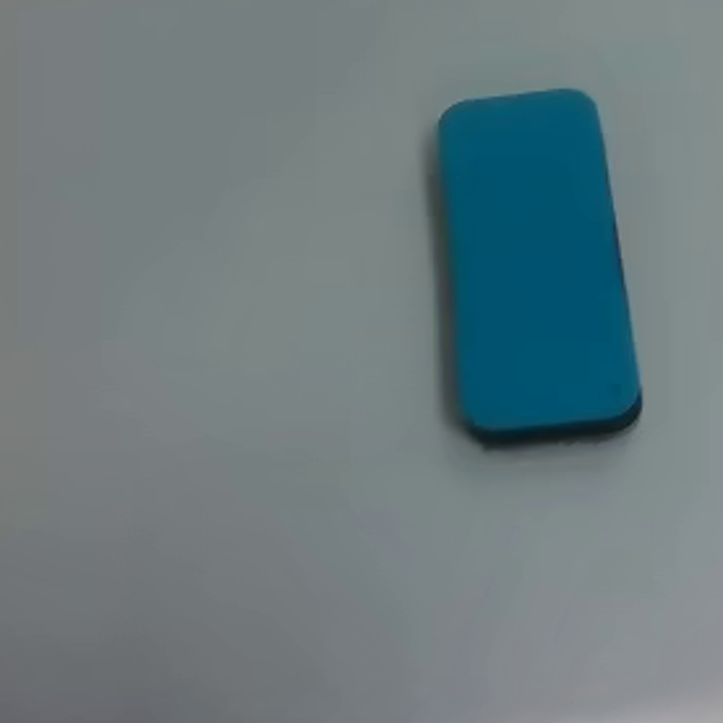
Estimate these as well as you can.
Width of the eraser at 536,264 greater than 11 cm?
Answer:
No.
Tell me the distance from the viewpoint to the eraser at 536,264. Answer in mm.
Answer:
471 mm.
